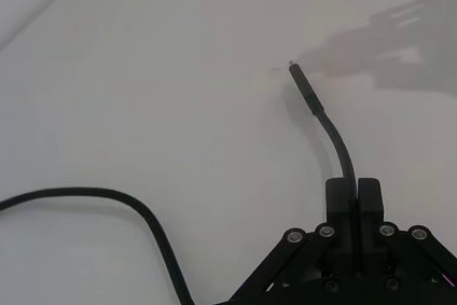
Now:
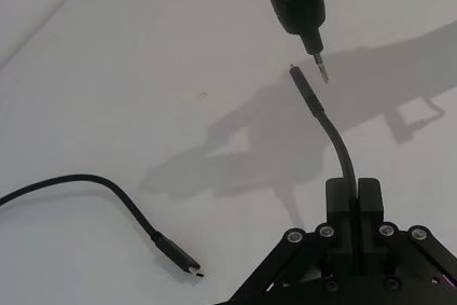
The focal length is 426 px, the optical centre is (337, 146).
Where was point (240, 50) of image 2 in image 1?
[321, 14]
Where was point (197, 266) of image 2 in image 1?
hidden
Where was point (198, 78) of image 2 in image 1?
[268, 45]
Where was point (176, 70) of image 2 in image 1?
[240, 34]
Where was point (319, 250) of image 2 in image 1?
on the gripper
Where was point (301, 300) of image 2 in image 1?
on the gripper
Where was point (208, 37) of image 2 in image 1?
out of view
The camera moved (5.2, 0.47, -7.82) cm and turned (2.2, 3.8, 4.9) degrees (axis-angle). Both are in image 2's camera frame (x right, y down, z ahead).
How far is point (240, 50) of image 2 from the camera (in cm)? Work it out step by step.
Match in image 1: (321, 14)
Lens distortion: small
Corrected for the turn = (321, 14) rotated by (-2.2, -3.8, -4.9) degrees = (282, 34)
Parallax in x = 282 - 240 = 42 px
Pixels from centre = 282 - 337 = -55 px
Depth = (focal length * move right - pixels from centre * move ahead) / parallax = (426 * 5.2 - (-55) * (-7.82)) / 42 = (2215.2 - 430.1) / 42 = 1785.1 / 42 = 42.5 cm
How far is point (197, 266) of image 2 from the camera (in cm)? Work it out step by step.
Match in image 1: hidden, so can't triangulate
Depth by eye ~ 28.0 cm
